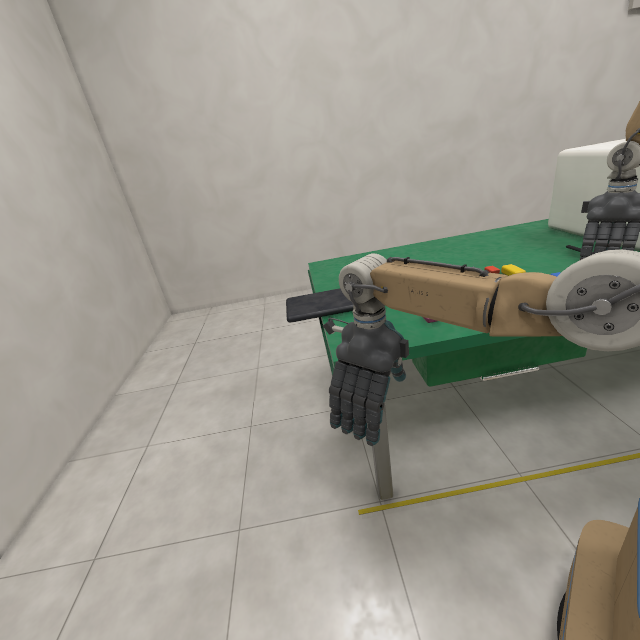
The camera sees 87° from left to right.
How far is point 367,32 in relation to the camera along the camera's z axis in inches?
110.41

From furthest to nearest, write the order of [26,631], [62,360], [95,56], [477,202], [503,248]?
[477,202] > [95,56] > [62,360] > [503,248] > [26,631]

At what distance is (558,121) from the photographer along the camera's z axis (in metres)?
3.255

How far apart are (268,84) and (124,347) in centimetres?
251.4

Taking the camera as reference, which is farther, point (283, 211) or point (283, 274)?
point (283, 274)

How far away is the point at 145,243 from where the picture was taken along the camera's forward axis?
334.8 cm

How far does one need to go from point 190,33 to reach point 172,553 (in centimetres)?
352.6

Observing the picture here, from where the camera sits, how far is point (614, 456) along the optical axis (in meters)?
1.424

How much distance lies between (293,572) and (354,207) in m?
3.034

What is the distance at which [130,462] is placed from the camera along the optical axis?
1831 millimetres

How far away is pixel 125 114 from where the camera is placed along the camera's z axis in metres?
2.876

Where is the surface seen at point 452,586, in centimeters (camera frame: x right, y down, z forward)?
(43.7, 88.0, 110.9)

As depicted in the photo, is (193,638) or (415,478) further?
(415,478)

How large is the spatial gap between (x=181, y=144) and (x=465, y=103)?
2623mm

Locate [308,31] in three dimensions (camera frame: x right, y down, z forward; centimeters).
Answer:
(-9.4, -237.0, 276.2)

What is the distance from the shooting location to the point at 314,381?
2218 mm

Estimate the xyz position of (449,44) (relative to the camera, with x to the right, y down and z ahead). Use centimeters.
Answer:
(111.7, -237.6, 289.9)

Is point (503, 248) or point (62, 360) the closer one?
point (503, 248)

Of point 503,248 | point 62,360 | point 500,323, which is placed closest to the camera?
point 500,323

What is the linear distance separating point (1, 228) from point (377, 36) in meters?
3.062

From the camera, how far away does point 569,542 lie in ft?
3.835

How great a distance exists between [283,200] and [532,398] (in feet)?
8.722

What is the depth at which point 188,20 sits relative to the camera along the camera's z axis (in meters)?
2.655
